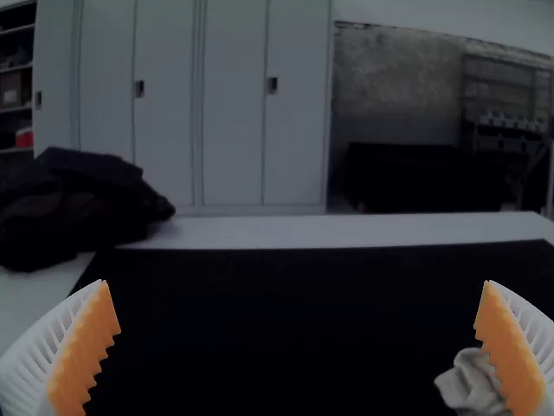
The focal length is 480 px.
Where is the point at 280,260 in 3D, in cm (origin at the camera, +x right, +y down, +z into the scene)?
(-3.8, 7.9, 85.7)

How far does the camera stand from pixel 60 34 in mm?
2875

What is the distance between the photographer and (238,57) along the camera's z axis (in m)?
3.273

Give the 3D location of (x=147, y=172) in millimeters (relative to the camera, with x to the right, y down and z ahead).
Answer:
(-1169, -336, 3441)

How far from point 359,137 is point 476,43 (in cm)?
144.8

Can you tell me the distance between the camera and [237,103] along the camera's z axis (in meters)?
3.370

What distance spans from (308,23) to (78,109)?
6.158 feet

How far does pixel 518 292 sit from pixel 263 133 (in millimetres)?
2885

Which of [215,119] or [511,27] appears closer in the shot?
[215,119]

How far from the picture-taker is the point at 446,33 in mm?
3811

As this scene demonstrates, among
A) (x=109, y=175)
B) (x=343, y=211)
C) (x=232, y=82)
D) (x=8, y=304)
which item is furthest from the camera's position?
(x=343, y=211)

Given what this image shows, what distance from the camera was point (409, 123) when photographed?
4035mm

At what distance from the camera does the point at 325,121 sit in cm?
346.3

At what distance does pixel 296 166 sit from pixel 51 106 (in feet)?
6.383

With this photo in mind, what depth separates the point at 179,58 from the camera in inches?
127.21

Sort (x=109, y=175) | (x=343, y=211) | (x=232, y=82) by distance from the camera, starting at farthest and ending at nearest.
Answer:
(x=343, y=211), (x=232, y=82), (x=109, y=175)

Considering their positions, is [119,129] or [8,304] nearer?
[8,304]

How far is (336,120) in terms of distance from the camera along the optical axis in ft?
12.949

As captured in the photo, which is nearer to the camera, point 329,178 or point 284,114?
point 284,114

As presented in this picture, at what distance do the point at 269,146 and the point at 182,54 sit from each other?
3.175 feet

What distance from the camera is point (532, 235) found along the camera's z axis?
106.7 cm

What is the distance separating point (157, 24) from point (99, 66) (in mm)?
549

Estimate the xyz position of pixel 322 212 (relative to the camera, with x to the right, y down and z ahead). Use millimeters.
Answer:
(156, -29, 3665)
